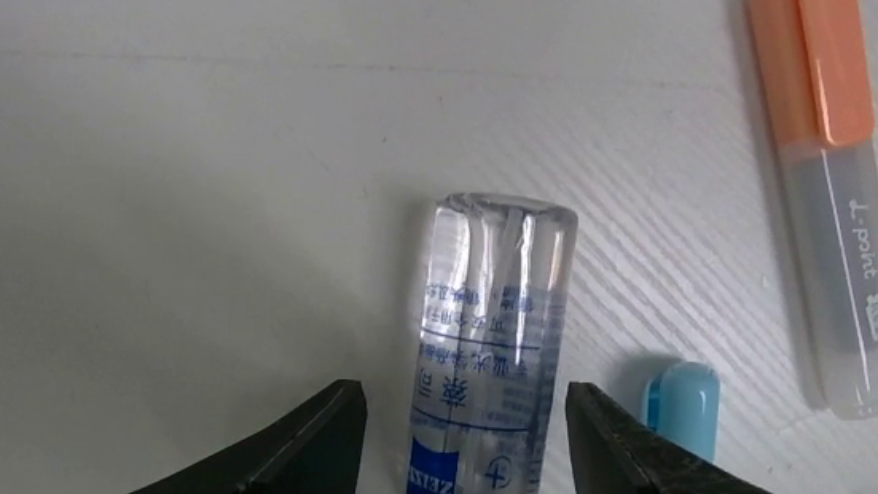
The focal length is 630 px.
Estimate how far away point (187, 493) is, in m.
0.083
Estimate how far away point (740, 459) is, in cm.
17.3
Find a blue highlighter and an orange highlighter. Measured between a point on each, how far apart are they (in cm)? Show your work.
Blue highlighter: at (682, 397), depth ~ 15.1 cm
Orange highlighter: at (807, 23), depth ~ 14.7 cm
Difference in the image plane ~ 9.4 cm
Depth difference = 15.1 - 14.7 = 0.4 cm
Straight-line distance = sqrt(difference in the image plane**2 + depth difference**2) = sqrt(9.4**2 + 0.4**2) = 9.4 cm
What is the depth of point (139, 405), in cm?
14.4
